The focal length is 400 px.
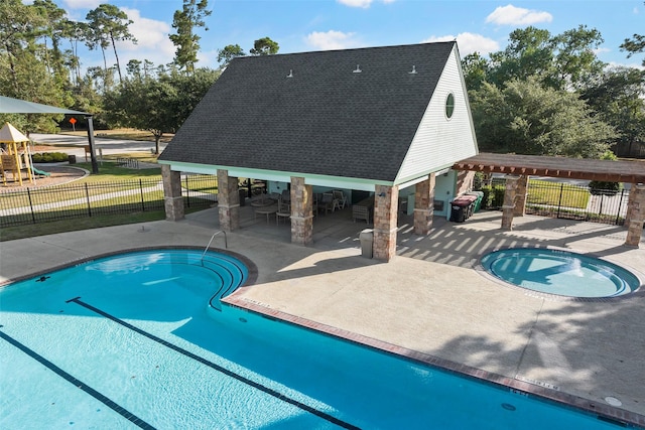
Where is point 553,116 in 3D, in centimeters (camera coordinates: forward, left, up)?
(2642, -1534, 655)

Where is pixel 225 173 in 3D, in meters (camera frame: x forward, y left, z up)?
(16.97, 4.14, 1.76)

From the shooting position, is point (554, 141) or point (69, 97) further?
point (69, 97)

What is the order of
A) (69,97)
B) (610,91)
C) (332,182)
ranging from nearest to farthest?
(332,182) → (610,91) → (69,97)

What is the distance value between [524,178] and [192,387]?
1835 cm

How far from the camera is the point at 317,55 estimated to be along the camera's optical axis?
2000 centimetres

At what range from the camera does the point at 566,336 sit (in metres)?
9.63

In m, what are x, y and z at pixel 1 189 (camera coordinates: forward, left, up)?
(26.50, 21.35, 1.68)

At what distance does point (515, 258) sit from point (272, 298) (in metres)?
9.77

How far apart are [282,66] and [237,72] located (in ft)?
9.58

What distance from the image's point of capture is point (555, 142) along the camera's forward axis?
86.8 ft

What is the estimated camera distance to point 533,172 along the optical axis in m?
16.5

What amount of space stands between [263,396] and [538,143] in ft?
83.2

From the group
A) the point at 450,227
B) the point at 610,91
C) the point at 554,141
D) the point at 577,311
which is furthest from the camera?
the point at 610,91

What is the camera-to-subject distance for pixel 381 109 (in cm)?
1588

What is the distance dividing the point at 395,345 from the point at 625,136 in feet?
172

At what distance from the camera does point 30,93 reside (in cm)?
4084

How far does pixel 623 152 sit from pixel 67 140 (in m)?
76.2

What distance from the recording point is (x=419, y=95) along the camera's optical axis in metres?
15.5

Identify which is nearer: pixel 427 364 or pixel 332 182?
pixel 427 364

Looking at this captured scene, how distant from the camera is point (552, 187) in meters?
27.8

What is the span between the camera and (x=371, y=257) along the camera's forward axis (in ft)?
48.1

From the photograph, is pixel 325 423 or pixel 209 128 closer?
pixel 325 423
